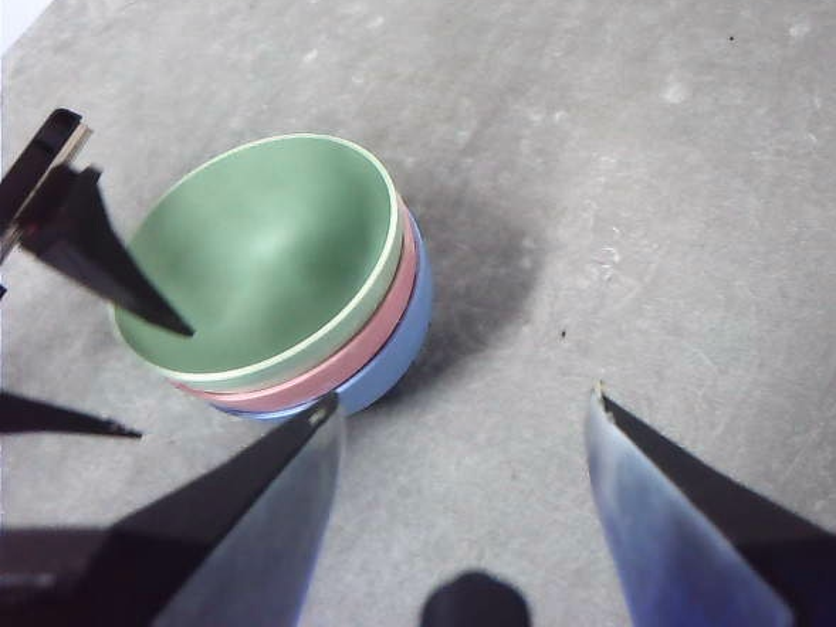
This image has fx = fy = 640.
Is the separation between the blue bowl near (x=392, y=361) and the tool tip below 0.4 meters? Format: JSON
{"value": true}
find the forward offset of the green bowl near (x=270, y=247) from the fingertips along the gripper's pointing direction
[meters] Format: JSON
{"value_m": 0.255}
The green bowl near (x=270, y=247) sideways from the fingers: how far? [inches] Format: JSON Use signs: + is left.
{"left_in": 4.6}
